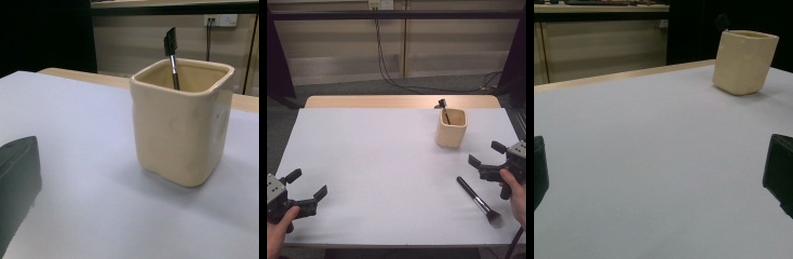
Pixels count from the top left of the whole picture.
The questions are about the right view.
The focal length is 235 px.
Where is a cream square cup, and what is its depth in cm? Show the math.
Position in the image: (745, 61)
Opposite edges: (717, 56), (768, 68)
Size in pixels = sqrt((768 - 717)^2 + (68 - 56)^2) = 52 px
True size ≈ 9.6 cm
Distance = focal length * true size / size in pixels = 235 * 9.6 / 52 = 43.4 cm
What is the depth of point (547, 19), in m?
1.010
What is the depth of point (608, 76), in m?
0.578
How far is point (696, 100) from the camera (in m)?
0.428
